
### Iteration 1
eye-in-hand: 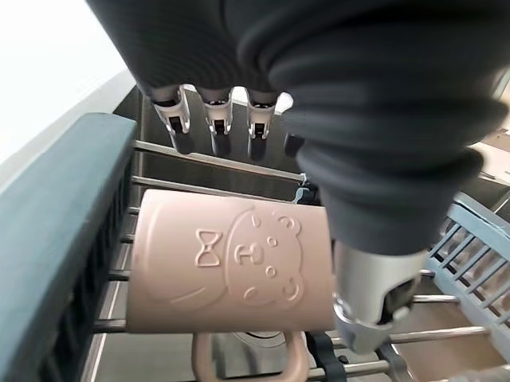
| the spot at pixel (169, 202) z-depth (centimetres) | 11.8 |
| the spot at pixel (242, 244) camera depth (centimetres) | 11.2 |

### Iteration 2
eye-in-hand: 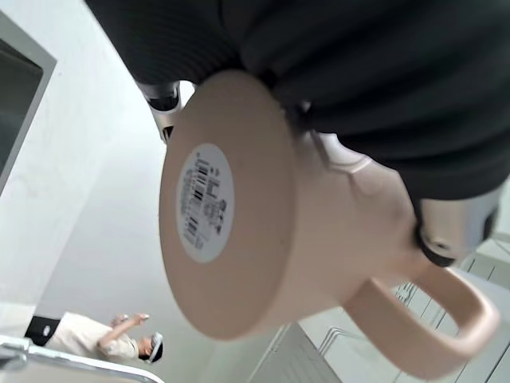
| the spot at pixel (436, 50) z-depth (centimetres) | 4.4 |
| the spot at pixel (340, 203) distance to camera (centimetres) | 7.3 |
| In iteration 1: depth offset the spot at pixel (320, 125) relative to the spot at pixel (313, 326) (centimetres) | -6.0 |
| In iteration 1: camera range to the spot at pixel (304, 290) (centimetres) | 11.2 |
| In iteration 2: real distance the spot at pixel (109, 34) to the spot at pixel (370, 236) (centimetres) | 10.0 |
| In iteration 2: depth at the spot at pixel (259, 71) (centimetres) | 6.5 |
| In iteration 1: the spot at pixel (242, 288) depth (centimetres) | 10.7 |
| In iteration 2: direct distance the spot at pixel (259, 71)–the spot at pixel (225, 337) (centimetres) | 8.1 |
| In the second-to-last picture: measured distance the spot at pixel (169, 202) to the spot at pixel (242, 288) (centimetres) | 5.2 |
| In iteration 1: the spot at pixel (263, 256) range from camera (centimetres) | 11.2 |
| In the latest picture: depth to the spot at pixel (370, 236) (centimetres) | 8.3 |
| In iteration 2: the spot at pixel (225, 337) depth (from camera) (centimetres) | 8.2 |
